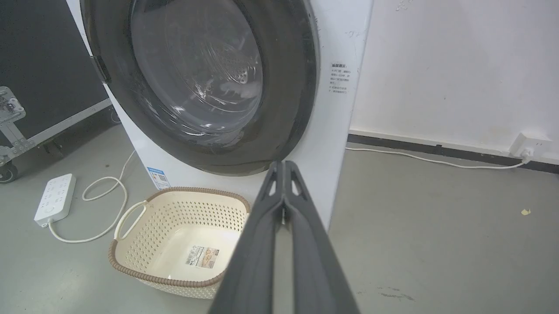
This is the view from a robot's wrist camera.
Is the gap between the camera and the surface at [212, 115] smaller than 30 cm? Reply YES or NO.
NO

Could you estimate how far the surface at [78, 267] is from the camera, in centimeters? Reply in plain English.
The surface at [78, 267] lies at roughly 58.8 cm from the camera.

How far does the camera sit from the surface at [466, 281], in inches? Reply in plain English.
Seen from the camera, the surface at [466, 281] lies at a depth of 20.6 in.

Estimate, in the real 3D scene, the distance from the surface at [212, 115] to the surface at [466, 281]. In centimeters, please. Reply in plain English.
Measured point to point, the surface at [212, 115] and the surface at [466, 281] are 77.7 cm apart.

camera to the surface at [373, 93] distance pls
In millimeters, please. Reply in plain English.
Measured from the camera, the surface at [373, 93] is 859 mm away.

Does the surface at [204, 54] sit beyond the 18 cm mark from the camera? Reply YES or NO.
YES

